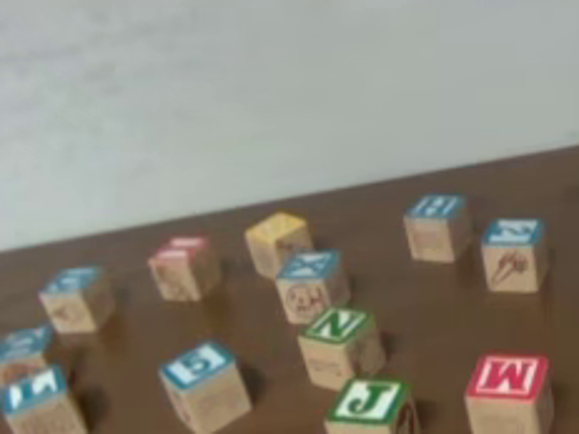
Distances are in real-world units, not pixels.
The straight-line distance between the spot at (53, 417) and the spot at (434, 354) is 19.1 cm.
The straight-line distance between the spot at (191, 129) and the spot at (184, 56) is 5.3 cm.
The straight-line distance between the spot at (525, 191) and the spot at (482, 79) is 9.8 cm.
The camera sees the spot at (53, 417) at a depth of 41.7 cm.
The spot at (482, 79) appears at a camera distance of 59.2 cm.
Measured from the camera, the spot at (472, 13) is 57.5 cm away.
